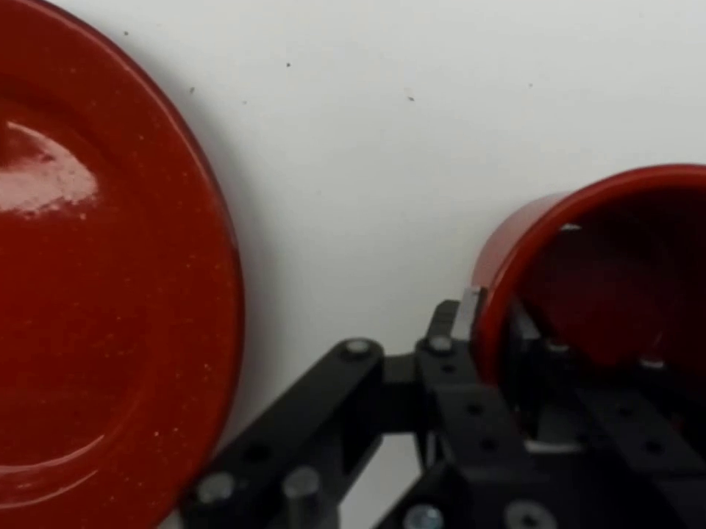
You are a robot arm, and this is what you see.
The distance from the orange cup seen at (652,294) to the orange plate seen at (101,352) is 24.0 centimeters.
The distance from the spot at pixel (383,253) to the spot at pixel (439,447) is 13.6 centimeters.
The distance from the spot at pixel (187,254) to the spot at pixel (324,252) is 5.7 centimeters.
The distance from the spot at pixel (508,455) to the spot at pixel (296,233) is 16.6 centimeters.
Relative to the camera, the orange cup seen at (652,294) sits at a depth of 20.9 centimeters.
Comparing the spot at pixel (508,455) and the orange plate seen at (101,352), the more distant object is the orange plate seen at (101,352).
Of the spot at pixel (383,253) and the spot at pixel (439,447), the one farther from the camera is the spot at pixel (383,253).
The camera is separated from the spot at pixel (45,339) by 25.8 centimeters.
